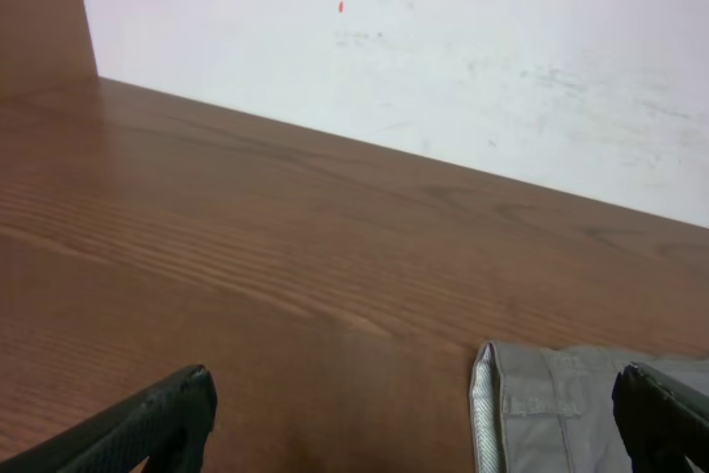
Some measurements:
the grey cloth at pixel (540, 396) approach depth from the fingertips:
6 in
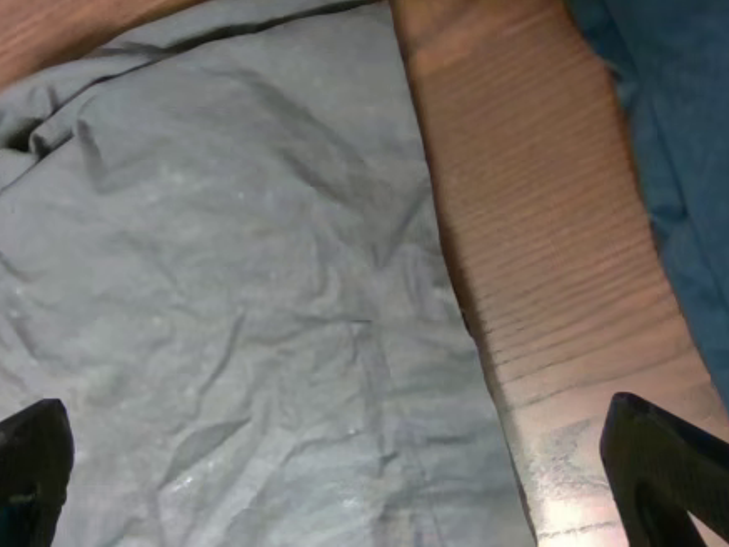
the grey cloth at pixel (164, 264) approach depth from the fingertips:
7 in
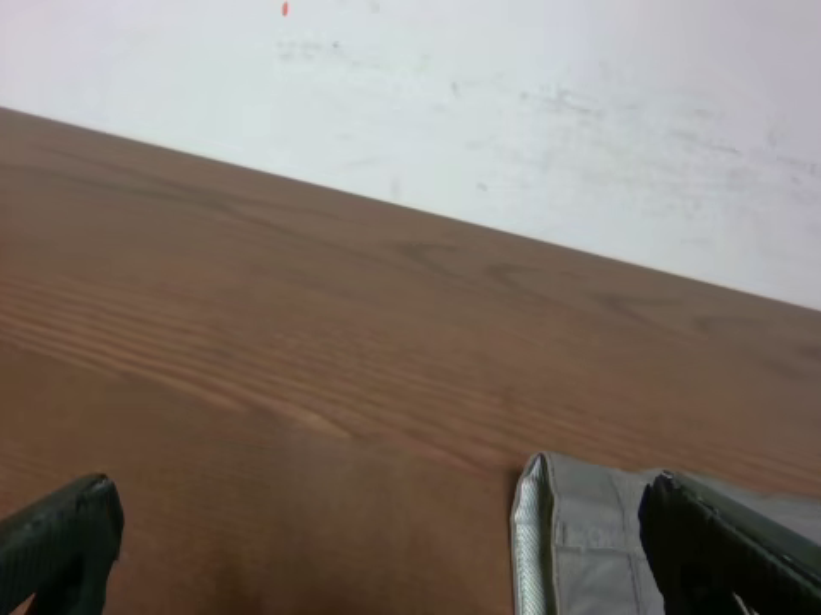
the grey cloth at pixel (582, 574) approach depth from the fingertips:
4 in
